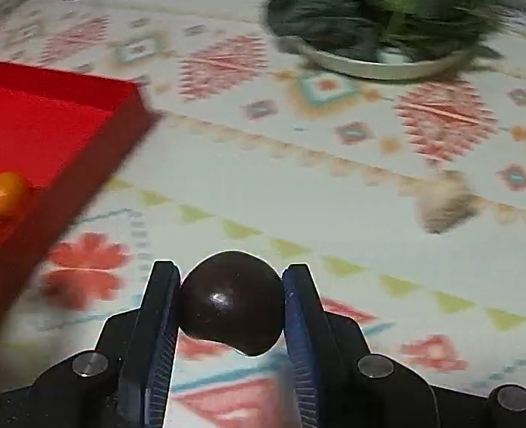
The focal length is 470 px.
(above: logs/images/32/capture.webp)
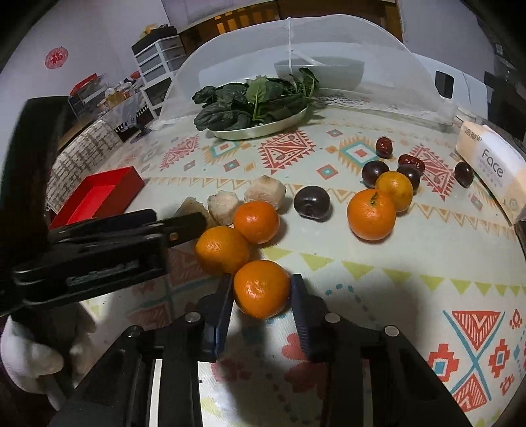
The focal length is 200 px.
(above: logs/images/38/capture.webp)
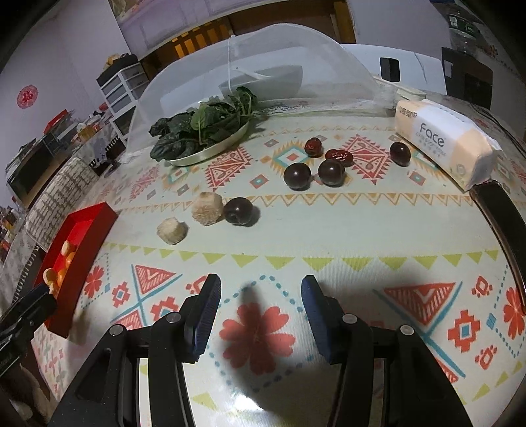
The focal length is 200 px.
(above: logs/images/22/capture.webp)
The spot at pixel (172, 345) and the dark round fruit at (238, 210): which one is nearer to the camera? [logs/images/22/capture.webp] the spot at pixel (172, 345)
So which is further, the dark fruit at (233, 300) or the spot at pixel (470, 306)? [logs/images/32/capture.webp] the spot at pixel (470, 306)
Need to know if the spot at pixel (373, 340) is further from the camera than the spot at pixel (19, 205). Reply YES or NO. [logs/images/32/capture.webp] NO
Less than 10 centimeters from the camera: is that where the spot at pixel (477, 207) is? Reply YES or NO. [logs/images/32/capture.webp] NO
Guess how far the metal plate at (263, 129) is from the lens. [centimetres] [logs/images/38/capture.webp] 24.9 centimeters
